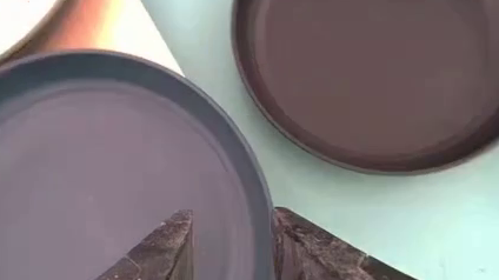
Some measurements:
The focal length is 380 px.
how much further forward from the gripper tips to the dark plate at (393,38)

about 0.171 m

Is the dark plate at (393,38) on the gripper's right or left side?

right

